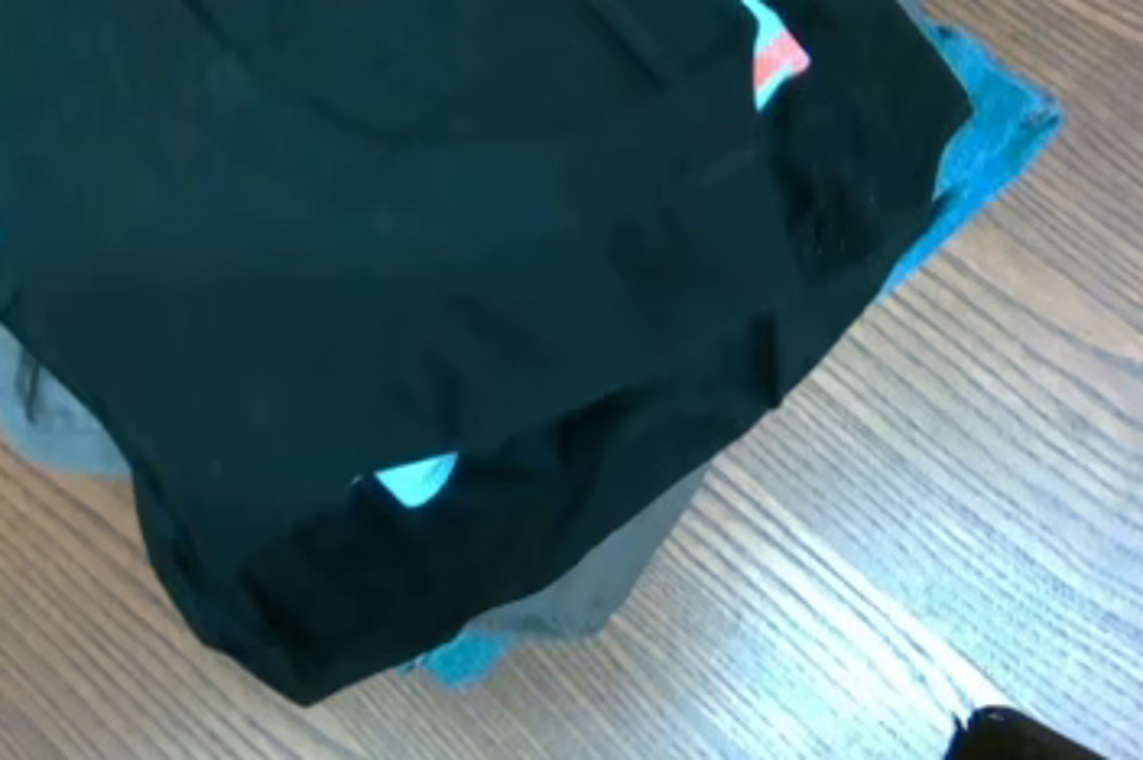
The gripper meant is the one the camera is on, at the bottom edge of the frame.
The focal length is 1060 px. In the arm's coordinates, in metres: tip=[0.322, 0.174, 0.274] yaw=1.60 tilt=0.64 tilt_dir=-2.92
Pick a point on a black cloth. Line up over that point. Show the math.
Black cloth: pixel (407, 209)
Going straight down, the gripper lands at: (552, 616)
Error right in the picture ≈ -0.028 m
Error up in the picture ≈ 0.096 m
Picture right, in the arm's axes = (cos(yaw), sin(yaw)) = (cos(1.60), sin(1.60)) = (-0.029, 1.000)
Picture up, in the arm's axes = (-sin(yaw), cos(yaw)) = (-1.000, -0.029)
Move = error right × picture right + error up × picture up = -0.028 × (-0.029, 1.000) + 0.096 × (-1.000, -0.029) = (-0.095, -0.031) m
New position = tip + move = (0.322, 0.174) + (-0.095, -0.031) = (0.227, 0.143) m
Length of the move = √((-0.095)² + (-0.031)²) = 0.100 m
Lined up before moving (within 0.02 m)? 0.100 ≥ 0.02, so no
